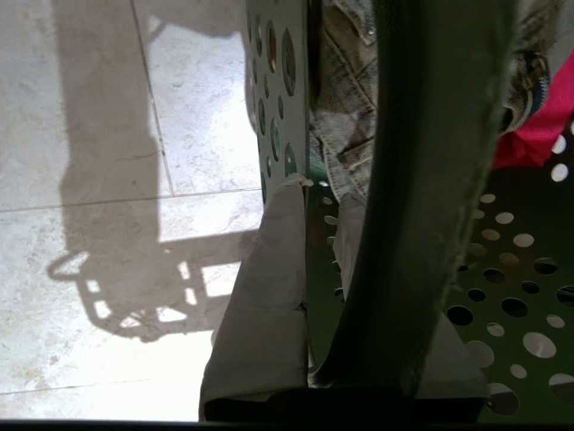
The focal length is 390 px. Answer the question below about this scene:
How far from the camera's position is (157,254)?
0.588 metres

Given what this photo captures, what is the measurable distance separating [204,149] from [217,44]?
13.3cm

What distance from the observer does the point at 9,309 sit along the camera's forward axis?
619 millimetres

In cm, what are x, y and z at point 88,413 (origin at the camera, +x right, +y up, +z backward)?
(-36.8, -36.6, -70.4)

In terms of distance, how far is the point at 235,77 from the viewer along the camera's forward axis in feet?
1.618

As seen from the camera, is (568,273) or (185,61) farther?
(185,61)

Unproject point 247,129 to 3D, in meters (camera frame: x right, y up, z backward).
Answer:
(-0.053, 0.114, -0.516)

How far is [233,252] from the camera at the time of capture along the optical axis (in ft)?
1.935

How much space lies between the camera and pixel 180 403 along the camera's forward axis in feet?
2.345

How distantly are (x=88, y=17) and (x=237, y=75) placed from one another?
7.30 inches

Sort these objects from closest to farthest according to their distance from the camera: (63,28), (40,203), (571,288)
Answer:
(571,288), (63,28), (40,203)

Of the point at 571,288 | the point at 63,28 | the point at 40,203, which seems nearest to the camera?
the point at 571,288

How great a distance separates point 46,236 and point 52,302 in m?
0.121

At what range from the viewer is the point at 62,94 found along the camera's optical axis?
49.1cm

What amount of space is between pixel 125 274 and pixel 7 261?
17.7 centimetres

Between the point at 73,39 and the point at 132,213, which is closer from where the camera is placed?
the point at 73,39

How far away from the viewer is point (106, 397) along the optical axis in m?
0.705

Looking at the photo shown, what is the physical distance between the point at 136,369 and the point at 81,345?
0.101 meters

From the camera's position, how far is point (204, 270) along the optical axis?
1.976ft

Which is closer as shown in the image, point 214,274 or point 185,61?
point 185,61

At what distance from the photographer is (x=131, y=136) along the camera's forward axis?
20.30 inches

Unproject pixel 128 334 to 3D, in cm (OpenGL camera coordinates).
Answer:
(-27.0, -20.2, -64.8)

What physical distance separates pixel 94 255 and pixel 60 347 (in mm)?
206
